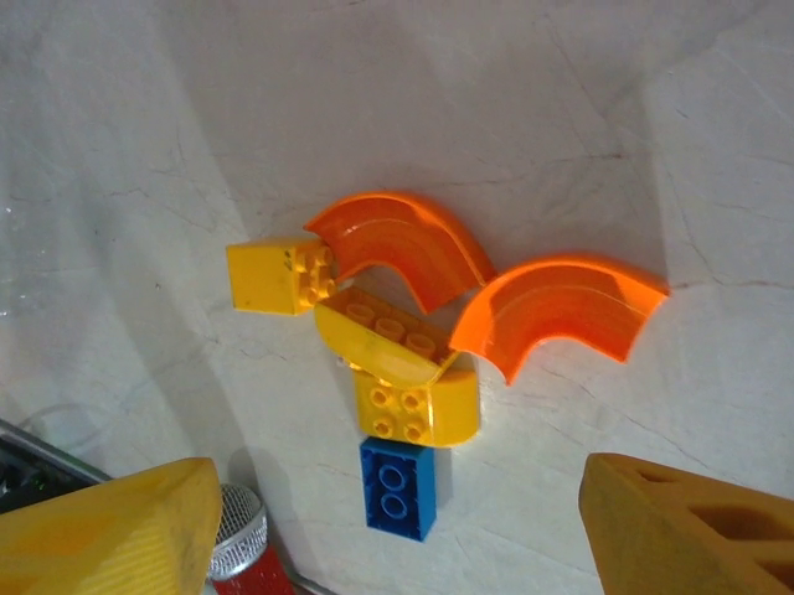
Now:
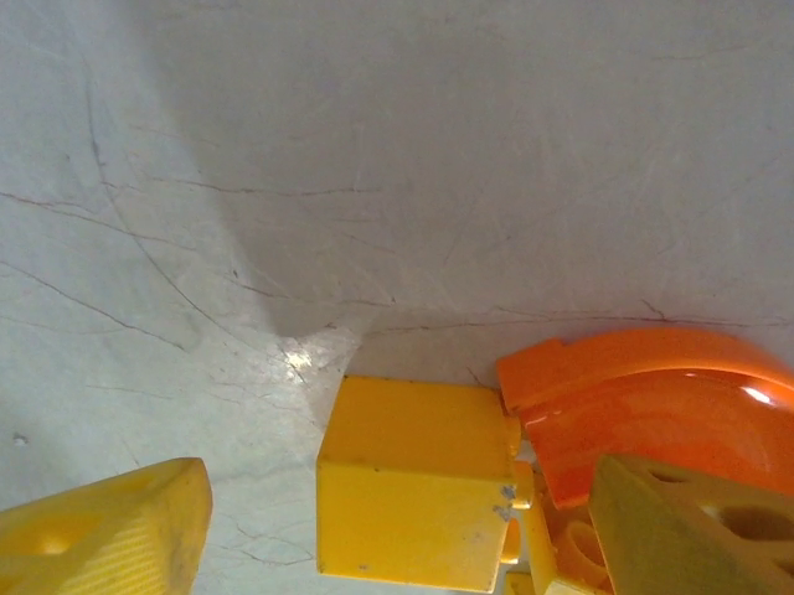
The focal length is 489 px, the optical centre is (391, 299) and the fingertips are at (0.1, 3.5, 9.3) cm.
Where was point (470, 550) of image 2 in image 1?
[282, 289]
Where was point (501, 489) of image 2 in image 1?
[284, 251]
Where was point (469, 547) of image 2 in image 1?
[281, 287]
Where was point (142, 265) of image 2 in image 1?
[195, 193]
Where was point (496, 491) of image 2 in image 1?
[283, 253]
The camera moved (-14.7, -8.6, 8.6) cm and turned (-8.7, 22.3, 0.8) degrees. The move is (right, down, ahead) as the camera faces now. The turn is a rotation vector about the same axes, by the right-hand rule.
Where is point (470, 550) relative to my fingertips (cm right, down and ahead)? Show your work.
In image 1: (282, 289)
Lens distortion: small
Corrected for the turn = (282, 289) rotated by (8.7, -22.3, -0.8) degrees = (45, 207)
Shift in x = 45 - 470 = -425 px
Pixels from centre = 45 - 391 = -346 px
Depth = (focal length * move right - pixels from centre * move ahead) / shift = (489 * (-14.7) - (-346) * 8.6) / (-425) = (-7188.3 - (-2975.6)) / (-425) = -4212.7 / (-425) = 9.9 cm
Right of the camera = (x - centre x) * depth / focal length = (470 - 391) * 9.9 / 489 = 1.6 cm
Down from the camera = (y - centre y) * depth / focal length = (550 - 299) * 9.9 / 489 = 5.1 cm
Offset = (right, down, depth) - fingertips = (1.6, 5.1, 9.9) - (0.1, 3.5, 9.3) = (1.5, 1.6, 0.6) cm
Between the fingers? maybe
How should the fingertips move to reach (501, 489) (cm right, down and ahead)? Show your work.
In image 1: (284, 251)
Lens distortion: small
Corrected for the turn = (284, 251) rotated by (8.7, -22.3, -0.8) degrees = (44, 160)
Shift in x = 44 - 501 = -457 px
Pixels from centre = 44 - 391 = -347 px
Depth = (focal length * move right - pixels from centre * move ahead) / shift = (489 * (-14.7) - (-347) * 8.6) / (-457) = (-7188.3 - (-2984.2)) / (-457) = -4204.1 / (-457) = 9.2 cm
Right of the camera = (x - centre x) * depth / focal length = (501 - 391) * 9.2 / 489 = 2.1 cm
Down from the camera = (y - centre y) * depth / focal length = (489 - 299) * 9.2 / 489 = 3.6 cm
Offset = (right, down, depth) - fingertips = (2.1, 3.6, 9.2) - (0.1, 3.5, 9.3) = (2.0, 0.1, -0.1) cm
Between the fingers? yes
